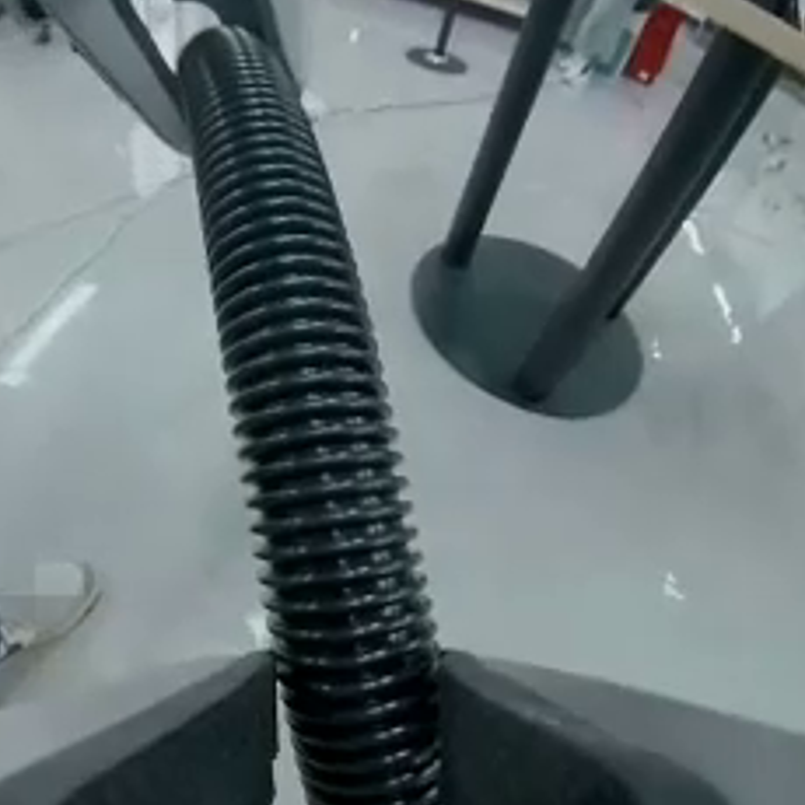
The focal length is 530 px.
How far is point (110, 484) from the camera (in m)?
0.765
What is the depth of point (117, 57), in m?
0.186
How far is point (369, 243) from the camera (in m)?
1.231
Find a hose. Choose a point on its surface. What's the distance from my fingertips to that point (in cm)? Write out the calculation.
Where the fingertips would meet: at (326, 647), depth: about 10.7 cm
Hose: at (334, 547), depth: about 11.3 cm
Forward = object depth - fingertip depth = 11.3 - 10.7 = 0.6 cm
Right of the fingertips: about 0.2 cm
Down from the fingertips: about -2.1 cm
Straight-line distance = sqrt(forward^2 + right^2 + down^2) = sqrt(0.6^2 + 0.2^2 + (-2.1)^2) = 2.2 cm
